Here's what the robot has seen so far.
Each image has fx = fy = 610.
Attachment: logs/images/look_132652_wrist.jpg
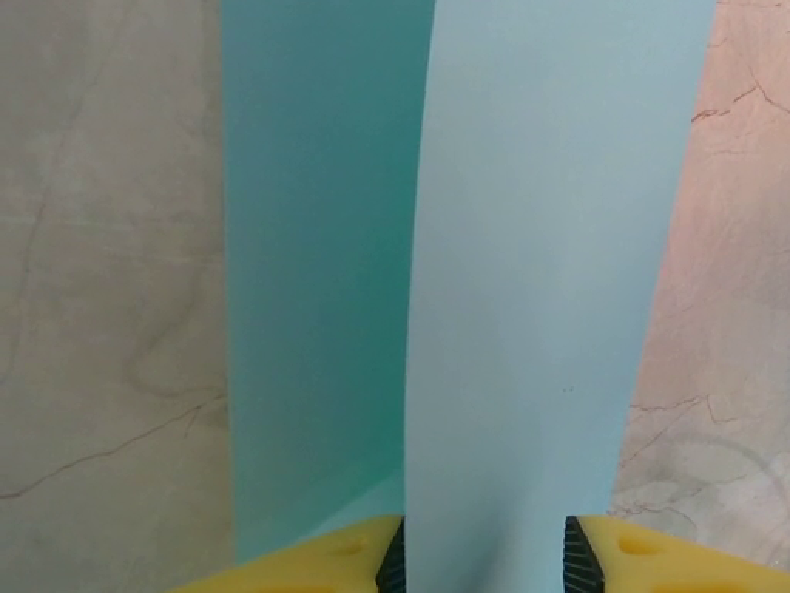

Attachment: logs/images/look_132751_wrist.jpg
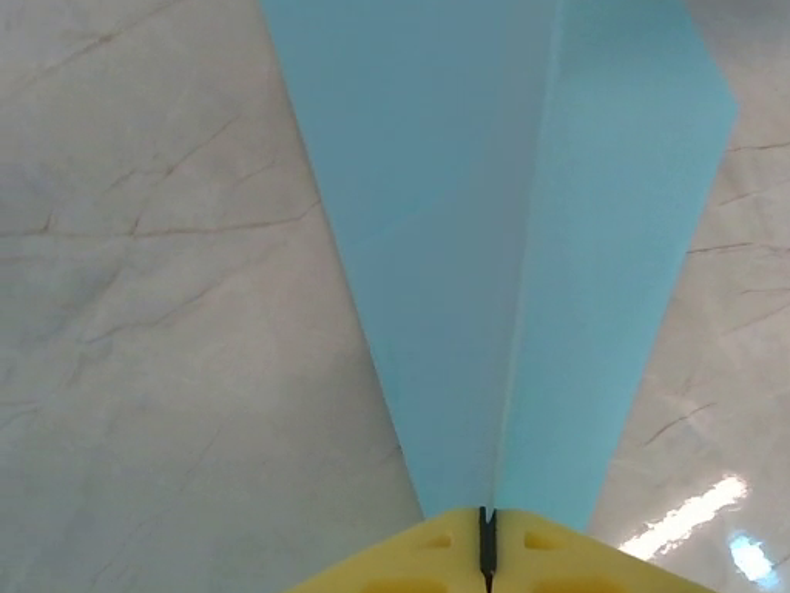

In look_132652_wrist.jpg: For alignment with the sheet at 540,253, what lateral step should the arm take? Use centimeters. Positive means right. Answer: 0.9
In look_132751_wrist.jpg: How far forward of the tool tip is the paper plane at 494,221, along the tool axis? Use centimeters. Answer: 5.6
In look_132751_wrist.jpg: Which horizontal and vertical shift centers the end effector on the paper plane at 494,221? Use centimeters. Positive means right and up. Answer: 0.1, 3.4
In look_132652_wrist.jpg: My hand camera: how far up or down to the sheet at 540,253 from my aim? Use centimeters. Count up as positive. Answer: 3.7
